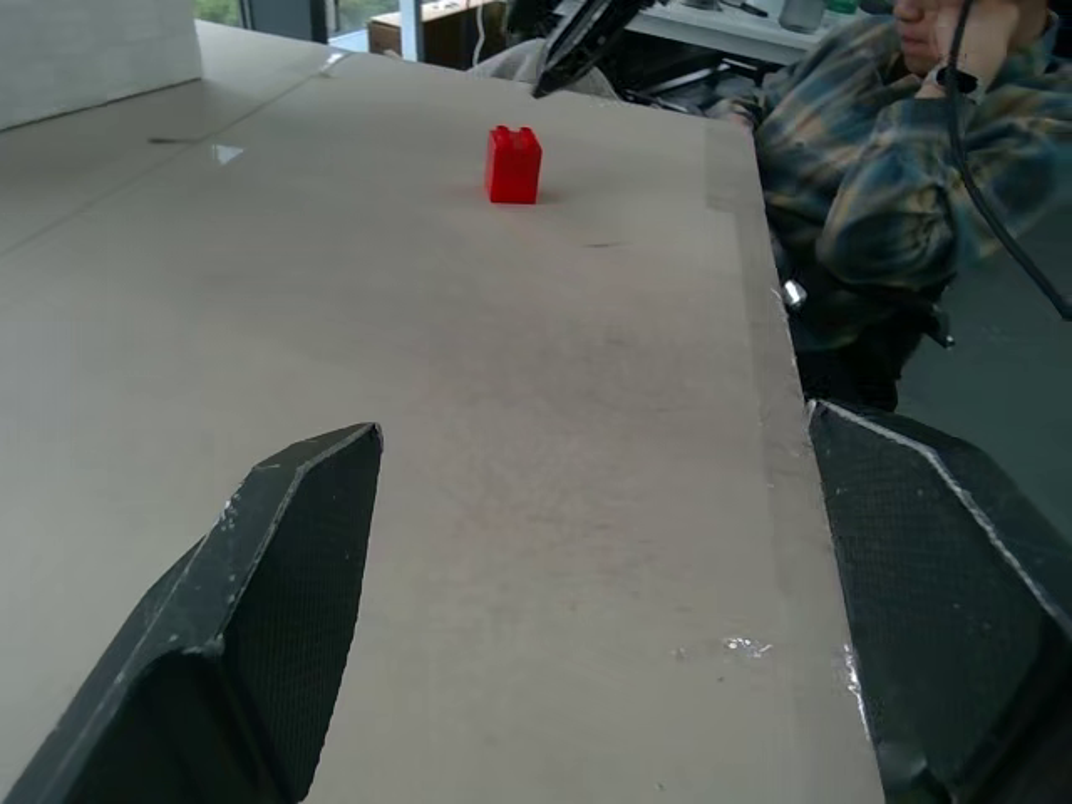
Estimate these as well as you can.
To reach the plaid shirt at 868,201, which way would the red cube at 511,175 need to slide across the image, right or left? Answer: Right.
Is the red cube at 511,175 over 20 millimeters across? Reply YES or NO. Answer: YES.
